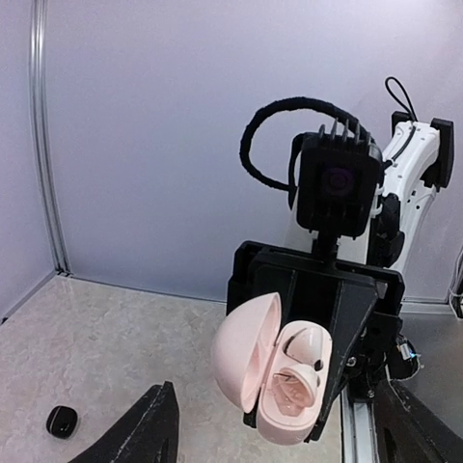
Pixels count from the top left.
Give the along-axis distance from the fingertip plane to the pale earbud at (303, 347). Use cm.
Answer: Roughly 2.4 centimetres.
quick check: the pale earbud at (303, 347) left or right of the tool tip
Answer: Hmm, right.
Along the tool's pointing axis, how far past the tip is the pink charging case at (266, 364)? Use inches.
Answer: Roughly 0.7 inches ahead of the tips.
